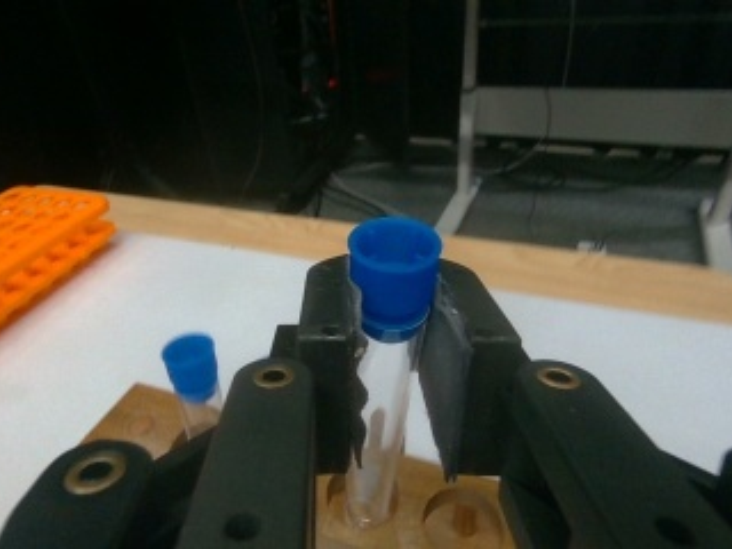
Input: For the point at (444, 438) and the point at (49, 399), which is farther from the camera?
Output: the point at (49, 399)
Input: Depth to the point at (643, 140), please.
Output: around 4.9 ft
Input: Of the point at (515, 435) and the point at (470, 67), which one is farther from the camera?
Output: the point at (470, 67)
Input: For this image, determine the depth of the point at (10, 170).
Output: around 4.1 ft
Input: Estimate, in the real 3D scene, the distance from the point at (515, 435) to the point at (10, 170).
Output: around 5.1 ft
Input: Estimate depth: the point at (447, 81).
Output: around 6.7 ft
